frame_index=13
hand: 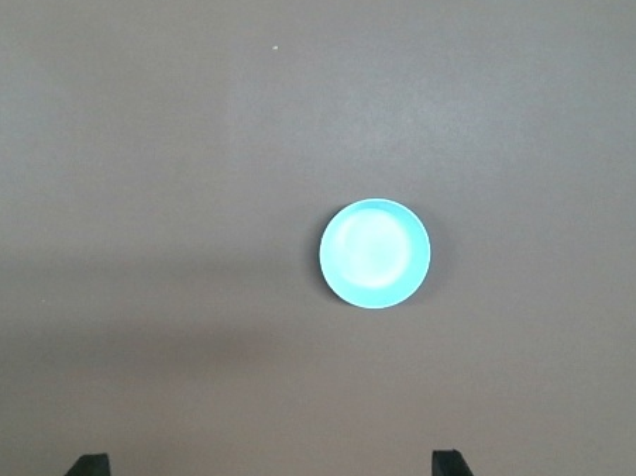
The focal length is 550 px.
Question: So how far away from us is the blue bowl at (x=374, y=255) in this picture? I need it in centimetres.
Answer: 60.7

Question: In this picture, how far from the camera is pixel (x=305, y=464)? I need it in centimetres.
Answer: 65.8

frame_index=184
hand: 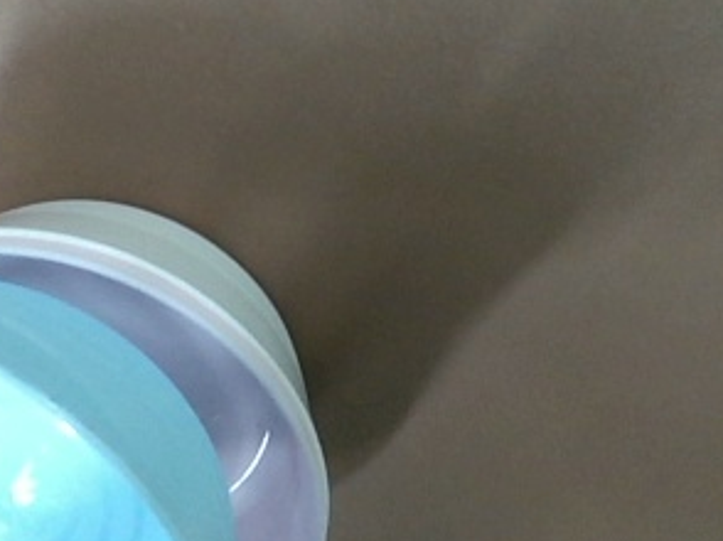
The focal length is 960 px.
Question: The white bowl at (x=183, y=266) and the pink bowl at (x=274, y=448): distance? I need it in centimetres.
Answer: 4.7

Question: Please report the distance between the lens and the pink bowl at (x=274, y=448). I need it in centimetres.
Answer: 21.0

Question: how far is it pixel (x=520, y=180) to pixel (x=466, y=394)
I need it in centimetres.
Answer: 5.4

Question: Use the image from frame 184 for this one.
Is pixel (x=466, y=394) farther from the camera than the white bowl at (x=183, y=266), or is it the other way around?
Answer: pixel (x=466, y=394)

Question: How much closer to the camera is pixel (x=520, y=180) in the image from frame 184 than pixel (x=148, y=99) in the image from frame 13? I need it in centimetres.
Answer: 39.9

